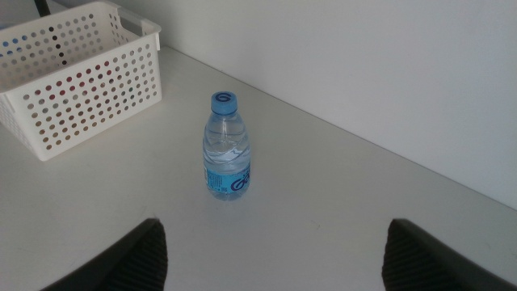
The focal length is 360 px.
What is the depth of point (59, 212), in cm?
51.8
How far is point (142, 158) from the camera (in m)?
0.60
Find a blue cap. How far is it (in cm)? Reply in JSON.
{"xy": [223, 98], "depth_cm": 45.1}
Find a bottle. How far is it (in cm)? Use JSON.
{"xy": [227, 153], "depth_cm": 47.1}
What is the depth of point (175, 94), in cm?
73.5
